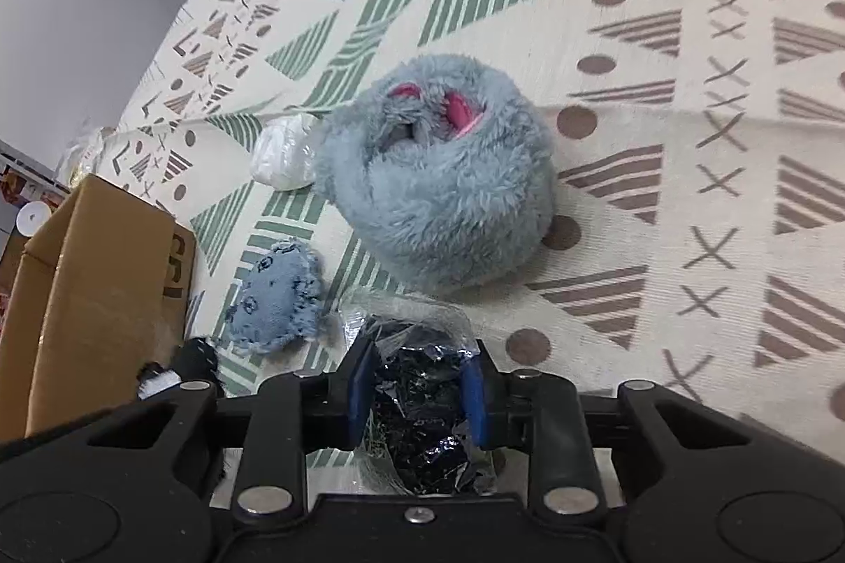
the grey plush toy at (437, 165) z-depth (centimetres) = 16.9
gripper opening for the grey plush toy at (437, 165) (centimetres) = 7.3
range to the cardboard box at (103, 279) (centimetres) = 27.6
